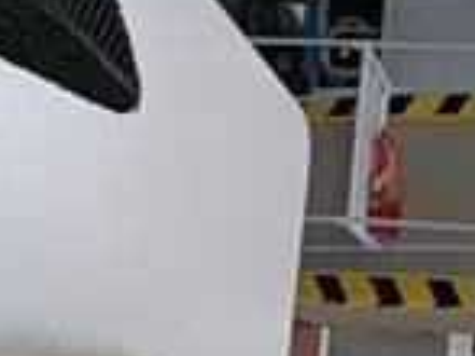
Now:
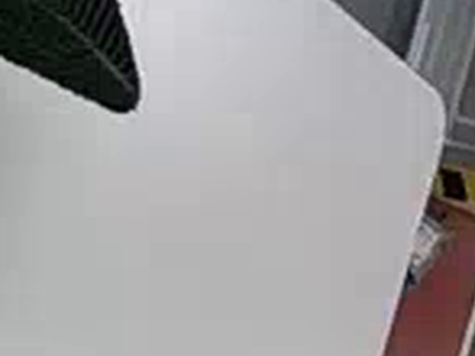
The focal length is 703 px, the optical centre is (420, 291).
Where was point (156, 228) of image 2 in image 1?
[128, 166]
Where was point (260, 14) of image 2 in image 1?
[181, 8]
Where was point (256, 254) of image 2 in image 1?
[196, 211]
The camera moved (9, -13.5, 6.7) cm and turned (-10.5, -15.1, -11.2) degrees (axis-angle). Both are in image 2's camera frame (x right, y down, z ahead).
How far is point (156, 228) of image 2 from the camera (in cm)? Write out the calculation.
Match in image 1: (128, 166)
Lens distortion: small
With the camera's turn undone = (128, 166) rotated by (10.5, 15.1, 11.2) degrees = (359, 3)
Parallax in y = 3 - 228 = -225 px
Pixels from centre = 3 - 291 = -288 px
Depth = (focal length · move down - pixels from centre · move ahead) / parallax = (703 · (-13.5) - (-288) · 6.7) / (-225) = (-9490.5 - (-1929.6)) / (-225) = -7560.9 / (-225) = 33.6 cm
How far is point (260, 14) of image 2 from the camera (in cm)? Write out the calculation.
Match in image 1: (181, 8)
Lens distortion: small
With the camera's turn undone = (181, 8) rotated by (10.5, 15.1, 11.2) degrees = (435, -165)
Parallax in y = -165 - 14 = -179 px
Pixels from centre = -165 - 291 = -456 px
Depth = (focal length · move down - pixels from centre · move ahead) / parallax = (703 · (-13.5) - (-456) · 6.7) / (-179) = (-9490.5 - (-3055.2)) / (-179) = -6435.3 / (-179) = 36.0 cm
